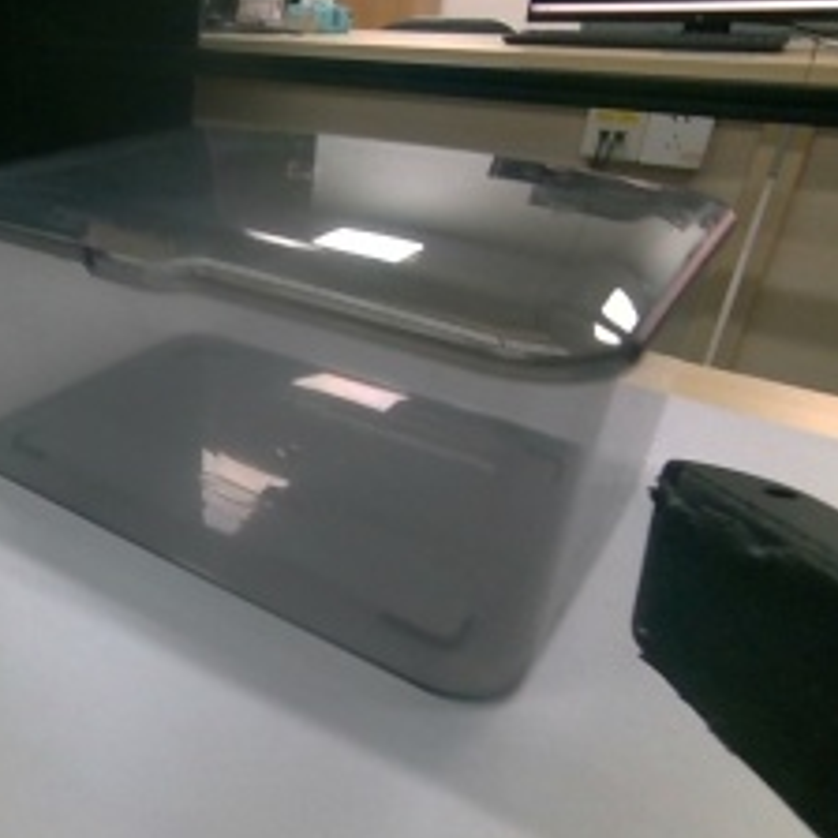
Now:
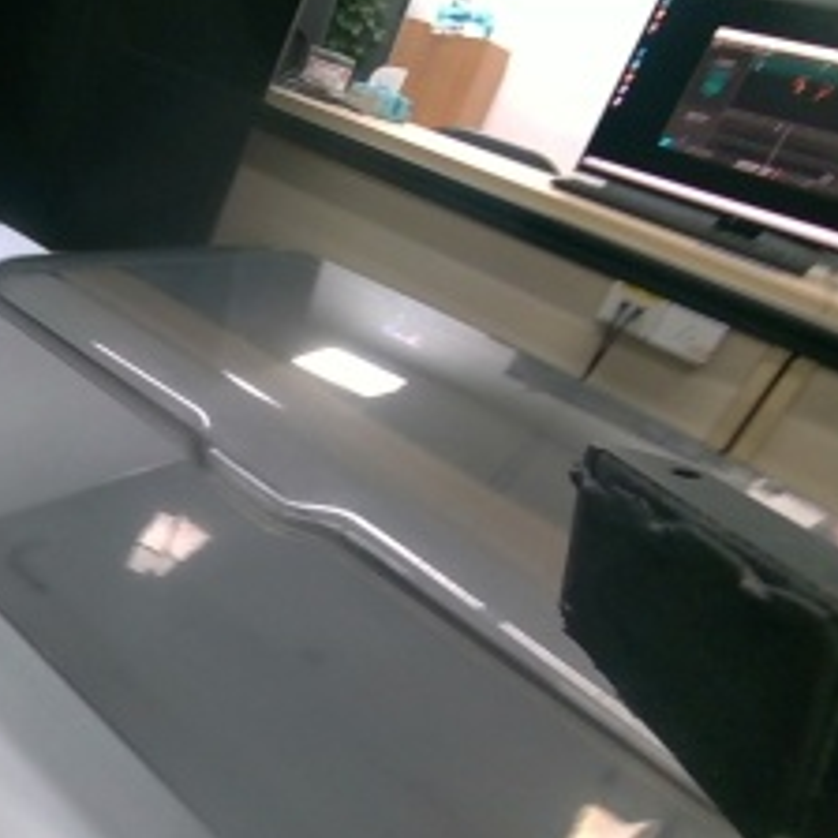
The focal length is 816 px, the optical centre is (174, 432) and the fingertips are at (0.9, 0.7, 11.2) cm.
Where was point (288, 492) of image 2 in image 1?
[156, 258]
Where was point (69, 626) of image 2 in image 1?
[66, 468]
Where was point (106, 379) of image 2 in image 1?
[14, 234]
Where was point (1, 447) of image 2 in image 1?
out of view
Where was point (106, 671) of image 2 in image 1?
[104, 492]
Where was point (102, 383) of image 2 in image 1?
[15, 239]
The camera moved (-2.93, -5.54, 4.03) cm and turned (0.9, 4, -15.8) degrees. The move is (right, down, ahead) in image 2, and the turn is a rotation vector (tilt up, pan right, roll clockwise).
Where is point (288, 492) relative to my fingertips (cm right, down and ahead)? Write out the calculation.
In image 1: (156, 258)
Lens distortion: small
Without the rotation = (156, 258) rotated by (-0.9, -4, 15.8) degrees = (146, 265)
Parallax in y = 265 − 492 = -227 px
Pixels from centre = 265 − 432 = -167 px
Depth = (focal length × move down − pixels from centre × move ahead) / parallax = (816 × (-5.54) − (-167) × 4.03) / (-227) = (-4520.64 − (-673.01)) / (-227) = -3847.63 / (-227) = 16.9 cm
Right of the camera = (x − centre x) × depth / focal length = (288 − 174) × 16.9 / 816 = 2.4 cm
Down from the camera = (y − centre y) × depth / focal length = (492 − 432) × 16.9 / 816 = 1.2 cm
Offset = (right, down, depth) − fingertips = (2.4, 1.2, 16.9) − (0.9, 0.7, 11.2) = (1.5, 0.5, 5.7) cm
Between the fingers? no
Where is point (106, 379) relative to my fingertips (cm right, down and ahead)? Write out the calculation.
In image 1: (14, 234)
Lens distortion: small
Without the rotation = (14, 234) rotated by (-0.9, -4, 15.8) degrees = (15, 201)
Parallax in y = 201 − 379 = -178 px
Pixels from centre = 201 − 432 = -231 px
Depth = (focal length × move down − pixels from centre × move ahead) / parallax = (816 × (-5.54) − (-231) × 4.03) / (-178) = (-4520.64 − (-930.93)) / (-178) = -3589.71 / (-178) = 20.2 cm
Right of the camera = (x − centre x) × depth / focal length = (106 − 174) × 20.2 / 816 = -1.7 cm
Down from the camera = (y − centre y) × depth / focal length = (379 − 432) × 20.2 / 816 = -1.3 cm
Offset = (right, down, depth) − fingertips = (-1.7, -1.3, 20.2) − (0.9, 0.7, 11.2) = (-2.6, -2.0, 9.0) cm
Between the fingers? no
